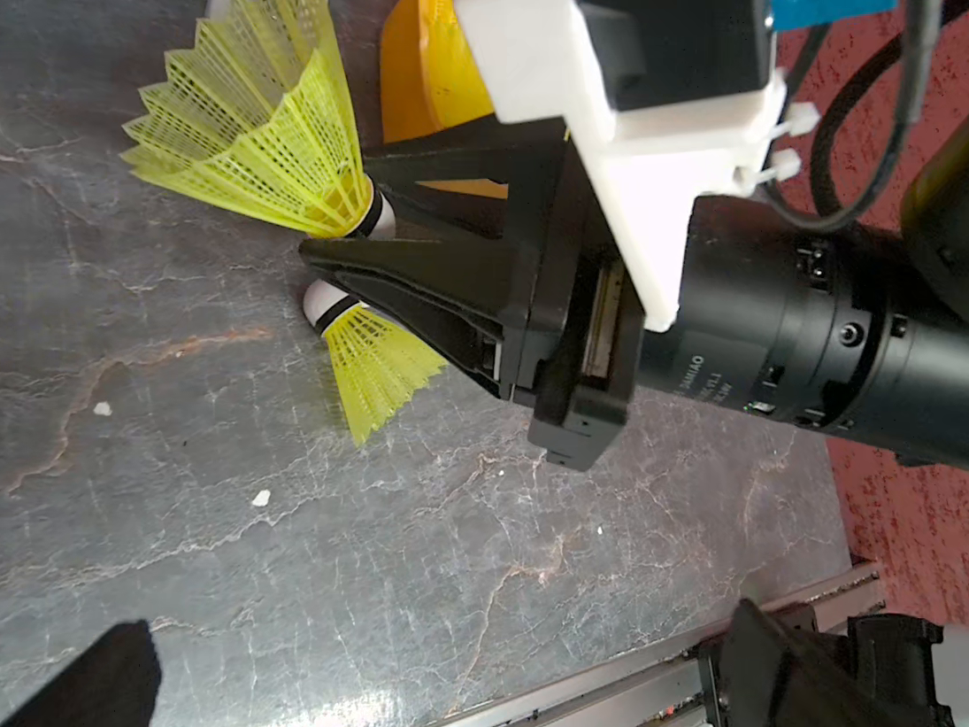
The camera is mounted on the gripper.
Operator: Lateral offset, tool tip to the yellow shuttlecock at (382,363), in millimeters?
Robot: 31 mm left
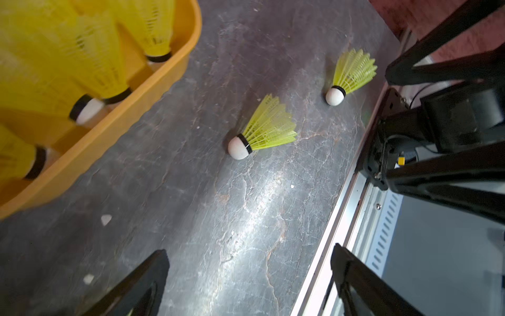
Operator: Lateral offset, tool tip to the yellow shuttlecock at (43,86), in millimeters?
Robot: 159 mm left
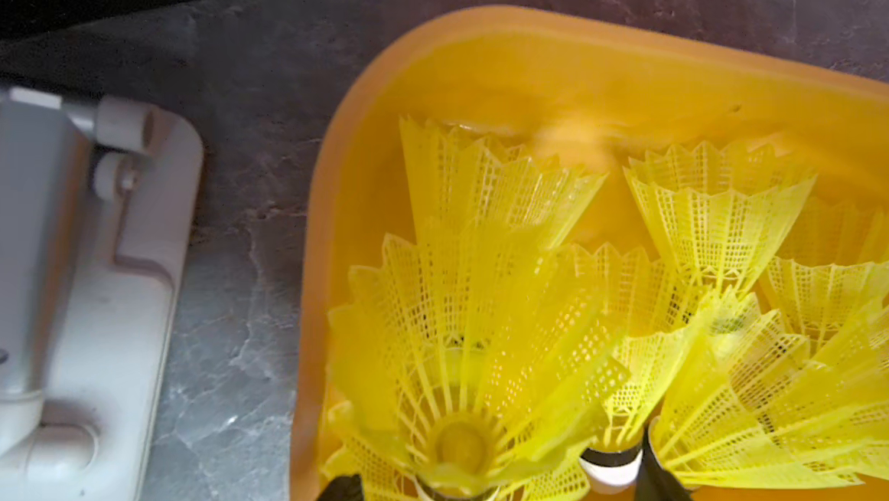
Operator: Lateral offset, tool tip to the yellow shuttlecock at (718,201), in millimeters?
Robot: 71 mm right
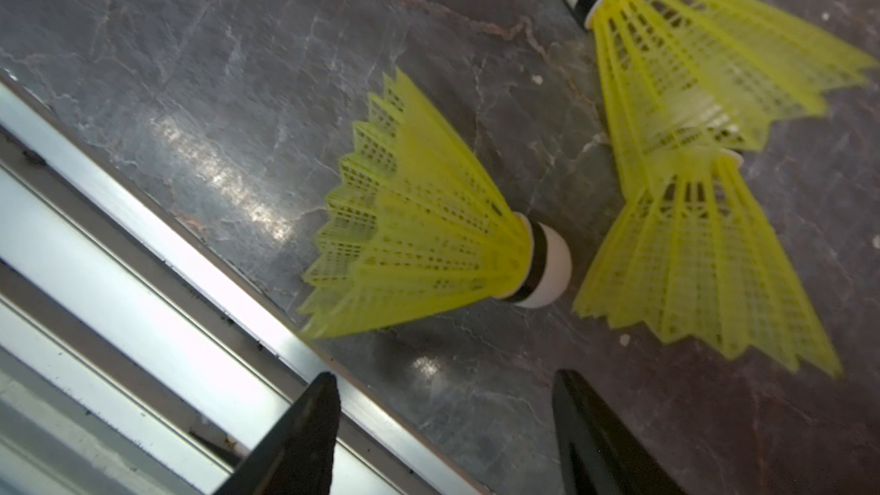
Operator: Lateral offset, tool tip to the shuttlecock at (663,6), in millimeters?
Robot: 62 mm right
